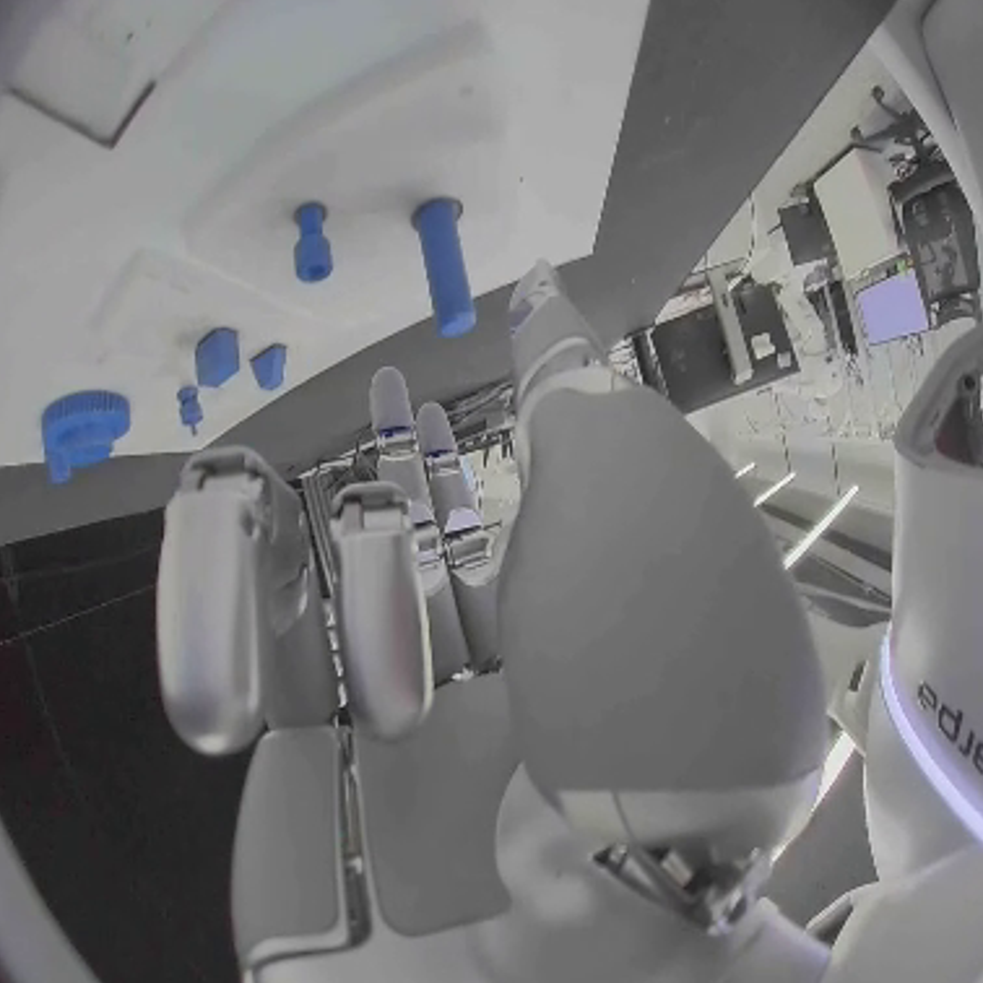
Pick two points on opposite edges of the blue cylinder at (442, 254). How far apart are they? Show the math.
True size: about 4.7 cm
Edge pixels: (435, 198), (453, 335)
Apparent size = sqrt((453 - 435)^2 + (335 - 198)^2) = 138 px
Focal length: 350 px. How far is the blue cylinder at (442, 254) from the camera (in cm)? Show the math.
Distance from the camera = focal length * true size / apparent size = 350 * 4.7 / 138 = 11.9 cm
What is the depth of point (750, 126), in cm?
13.3
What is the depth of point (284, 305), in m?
0.140
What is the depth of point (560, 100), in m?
0.099
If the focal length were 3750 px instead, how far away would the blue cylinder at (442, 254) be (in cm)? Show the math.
Distance from the camera = focal length * true size / apparent size = 3750 * 4.7 / 138 = 127.7 cm
